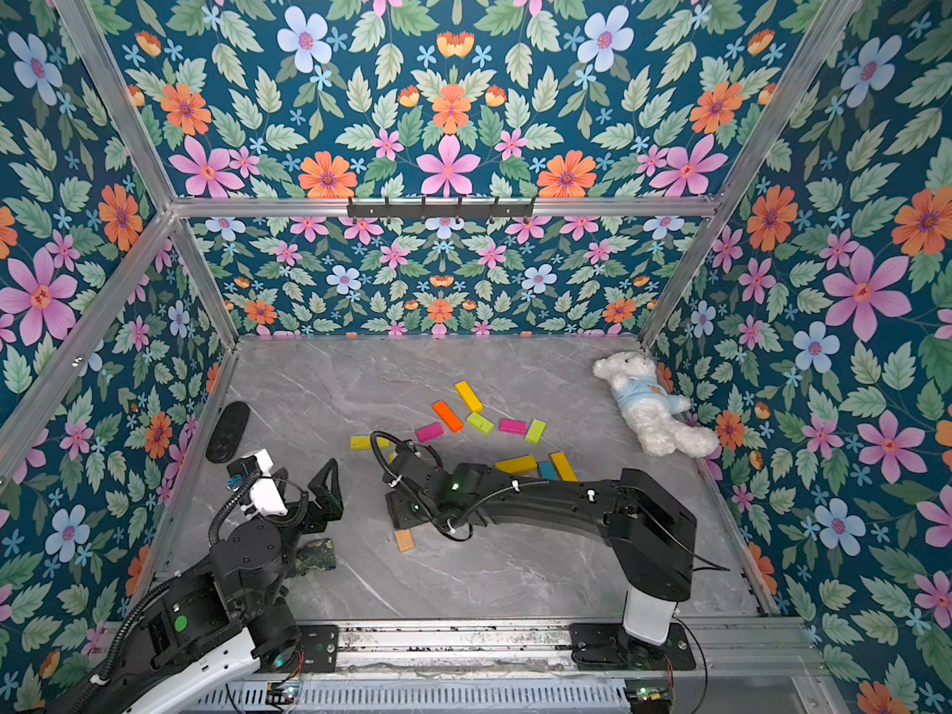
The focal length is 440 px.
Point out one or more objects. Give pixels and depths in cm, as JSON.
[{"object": "white teddy bear", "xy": [638, 388], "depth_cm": 99.2}, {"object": "floral patterned pouch", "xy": [323, 555], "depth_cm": 83.4}, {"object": "metal base rail", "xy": [762, 647], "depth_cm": 76.3}, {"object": "yellow block at back", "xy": [467, 394], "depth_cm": 109.3}, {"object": "horizontal aluminium frame bar", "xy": [177, 207], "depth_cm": 94.7}, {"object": "black hook rail", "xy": [496, 210], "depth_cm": 93.3}]
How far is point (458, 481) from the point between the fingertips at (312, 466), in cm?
22.8
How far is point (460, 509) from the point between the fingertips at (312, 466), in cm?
24.0
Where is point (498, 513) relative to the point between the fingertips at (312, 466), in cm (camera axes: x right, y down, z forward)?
26.7, 3.6, -11.8
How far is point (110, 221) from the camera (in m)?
0.801
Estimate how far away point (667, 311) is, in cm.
115.9
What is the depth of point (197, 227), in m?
1.000
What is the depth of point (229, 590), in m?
0.478
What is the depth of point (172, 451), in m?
0.998
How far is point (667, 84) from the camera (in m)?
0.782
